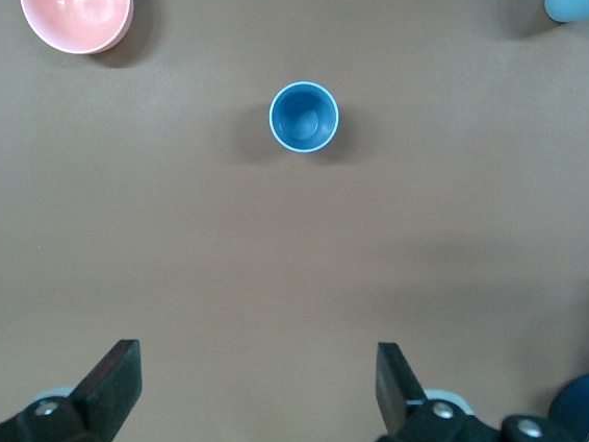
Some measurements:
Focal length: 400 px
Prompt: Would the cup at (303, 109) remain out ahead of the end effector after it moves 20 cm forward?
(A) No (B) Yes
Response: B

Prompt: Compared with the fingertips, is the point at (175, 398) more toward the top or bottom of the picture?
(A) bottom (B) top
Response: A

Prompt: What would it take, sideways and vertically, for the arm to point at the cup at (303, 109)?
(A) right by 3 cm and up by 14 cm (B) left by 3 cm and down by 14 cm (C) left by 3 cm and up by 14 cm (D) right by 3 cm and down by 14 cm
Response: A

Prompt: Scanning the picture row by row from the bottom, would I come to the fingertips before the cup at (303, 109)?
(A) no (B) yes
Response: B

